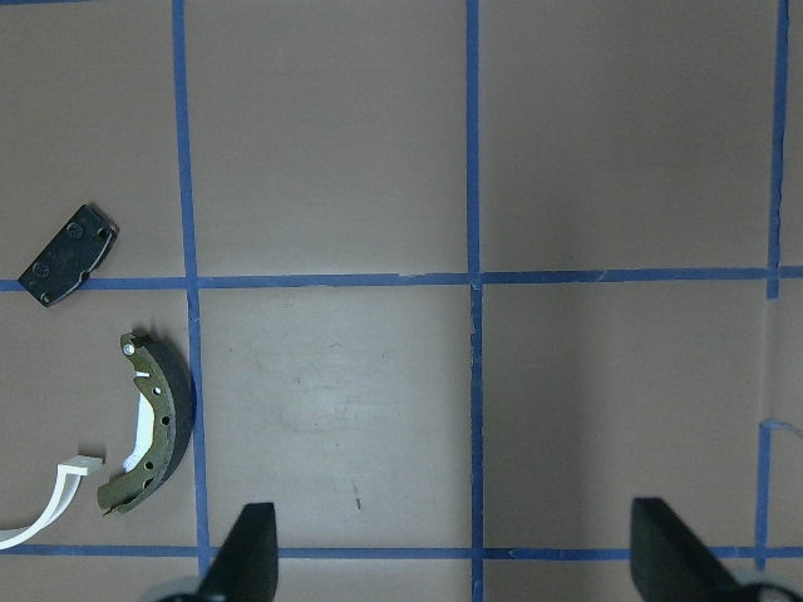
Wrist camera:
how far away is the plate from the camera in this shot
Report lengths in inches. 19.0
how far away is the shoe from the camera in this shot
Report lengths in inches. 18.9
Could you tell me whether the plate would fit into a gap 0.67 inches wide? no
